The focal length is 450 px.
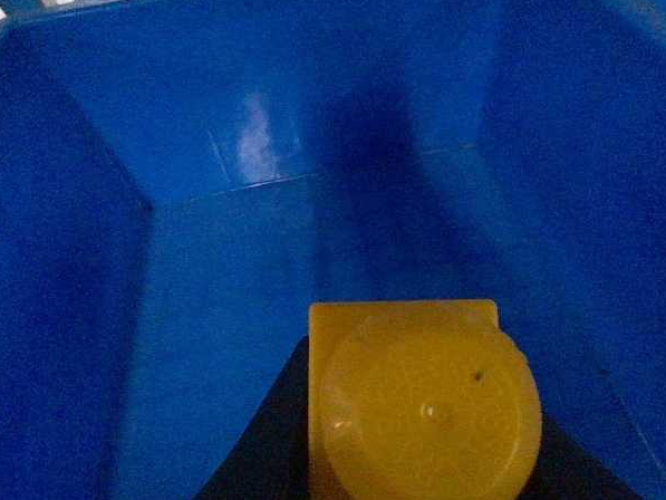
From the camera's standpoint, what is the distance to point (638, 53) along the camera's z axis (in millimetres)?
198

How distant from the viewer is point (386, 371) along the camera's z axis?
0.212 feet

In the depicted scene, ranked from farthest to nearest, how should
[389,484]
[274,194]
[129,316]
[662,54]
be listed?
[274,194] > [129,316] > [662,54] > [389,484]

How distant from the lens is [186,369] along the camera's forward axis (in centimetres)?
30.4

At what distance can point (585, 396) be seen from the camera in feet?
0.83

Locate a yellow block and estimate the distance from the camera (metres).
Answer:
(423,406), 0.062 metres

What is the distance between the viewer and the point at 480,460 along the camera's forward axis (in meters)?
0.06

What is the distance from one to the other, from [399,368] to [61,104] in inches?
13.14

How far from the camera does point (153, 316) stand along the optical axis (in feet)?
1.10

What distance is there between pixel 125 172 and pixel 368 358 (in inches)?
14.29

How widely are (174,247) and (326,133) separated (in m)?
0.16

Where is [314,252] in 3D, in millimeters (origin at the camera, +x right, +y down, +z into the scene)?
(-15, 2, 350)

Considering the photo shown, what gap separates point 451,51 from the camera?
33.2cm

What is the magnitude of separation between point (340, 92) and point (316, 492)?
32.1cm

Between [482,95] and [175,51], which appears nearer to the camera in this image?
[175,51]

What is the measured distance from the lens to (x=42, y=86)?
29.4 cm

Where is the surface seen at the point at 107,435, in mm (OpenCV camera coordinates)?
(-139, 115, 278)

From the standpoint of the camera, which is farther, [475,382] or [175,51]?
[175,51]

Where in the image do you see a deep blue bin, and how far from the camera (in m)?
[256,111], 0.349 m
